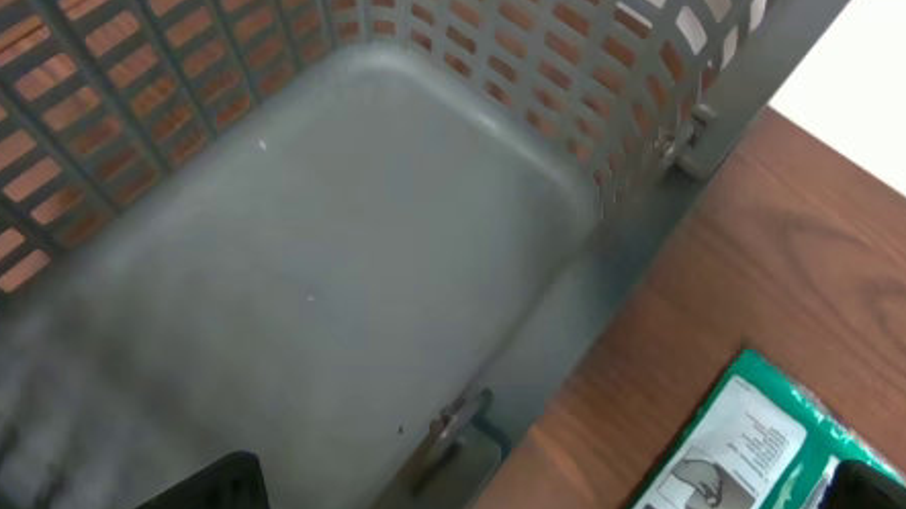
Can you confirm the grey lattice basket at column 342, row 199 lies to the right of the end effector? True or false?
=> False
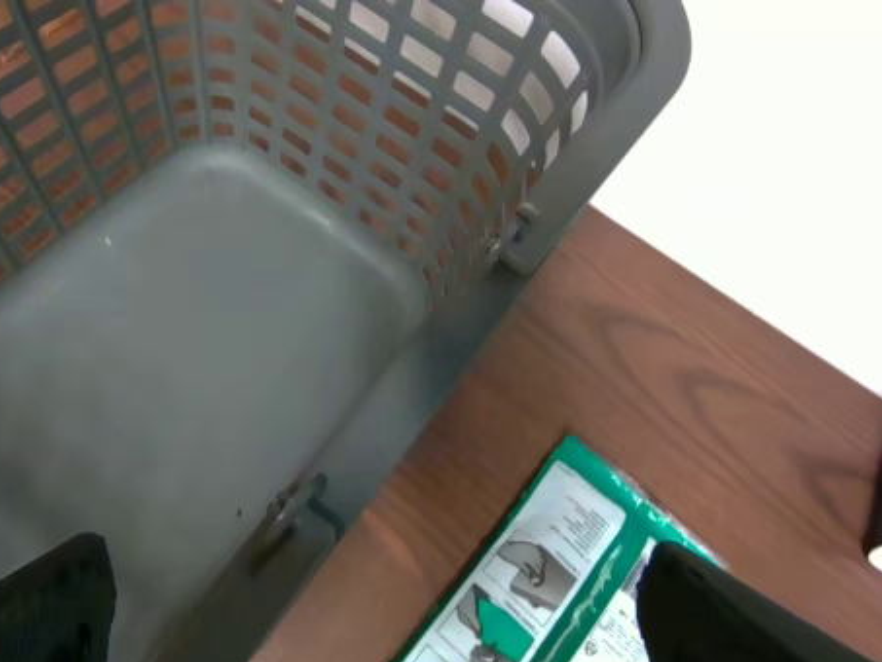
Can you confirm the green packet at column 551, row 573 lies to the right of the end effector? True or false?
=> True
